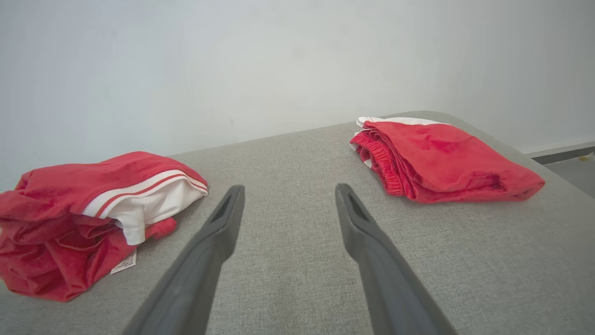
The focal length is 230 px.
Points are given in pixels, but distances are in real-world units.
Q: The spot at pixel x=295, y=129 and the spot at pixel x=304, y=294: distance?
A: 48.7 centimetres
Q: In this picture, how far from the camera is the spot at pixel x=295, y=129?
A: 61.2 centimetres
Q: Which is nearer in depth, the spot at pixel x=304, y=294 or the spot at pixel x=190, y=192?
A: the spot at pixel x=304, y=294
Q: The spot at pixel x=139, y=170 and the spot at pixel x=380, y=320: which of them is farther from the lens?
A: the spot at pixel x=139, y=170
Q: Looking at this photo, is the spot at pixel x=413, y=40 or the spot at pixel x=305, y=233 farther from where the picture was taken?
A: the spot at pixel x=413, y=40
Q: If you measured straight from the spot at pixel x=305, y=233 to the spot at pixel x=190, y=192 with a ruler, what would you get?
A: 15.4 centimetres
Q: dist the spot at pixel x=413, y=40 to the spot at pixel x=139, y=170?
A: 59.7 centimetres
